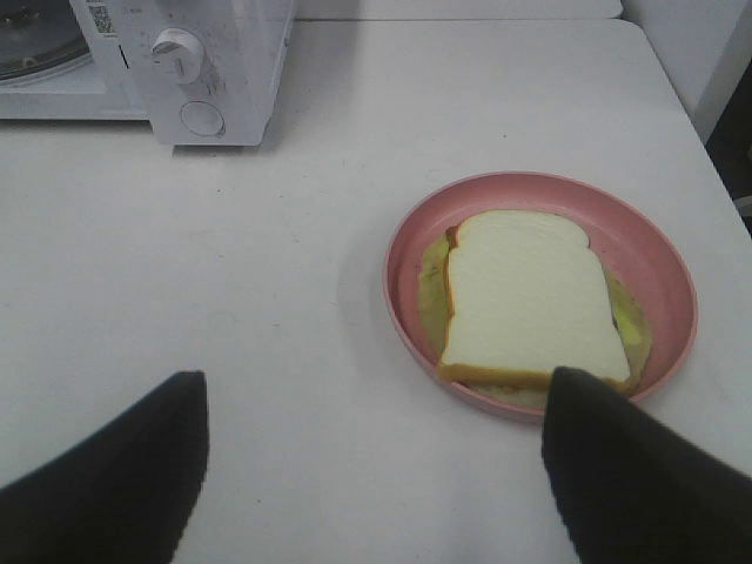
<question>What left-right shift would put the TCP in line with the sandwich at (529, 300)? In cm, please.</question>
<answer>10 centimeters to the right</answer>
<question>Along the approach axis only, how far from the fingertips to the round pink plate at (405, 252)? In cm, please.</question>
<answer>approx. 31 centimeters</answer>
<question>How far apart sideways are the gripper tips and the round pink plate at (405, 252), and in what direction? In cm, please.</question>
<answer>3 centimeters to the right</answer>
